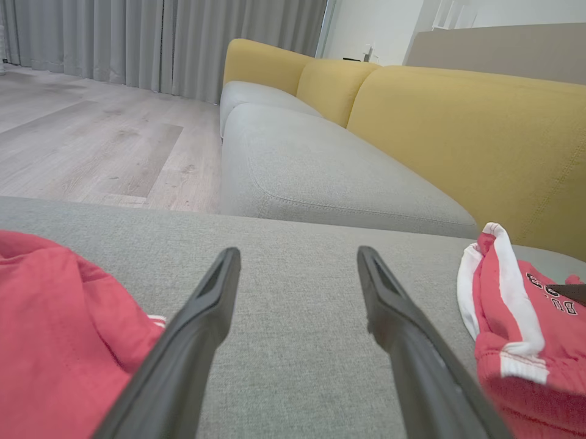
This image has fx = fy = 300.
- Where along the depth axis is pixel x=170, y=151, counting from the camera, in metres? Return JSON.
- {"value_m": 1.595}
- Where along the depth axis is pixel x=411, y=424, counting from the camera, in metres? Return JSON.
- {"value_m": 0.064}
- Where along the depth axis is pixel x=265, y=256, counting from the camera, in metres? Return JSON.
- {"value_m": 0.273}
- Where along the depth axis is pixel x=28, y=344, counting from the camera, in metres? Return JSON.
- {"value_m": 0.125}
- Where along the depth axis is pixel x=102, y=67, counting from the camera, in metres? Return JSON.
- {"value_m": 2.884}
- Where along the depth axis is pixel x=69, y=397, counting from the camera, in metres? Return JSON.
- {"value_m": 0.115}
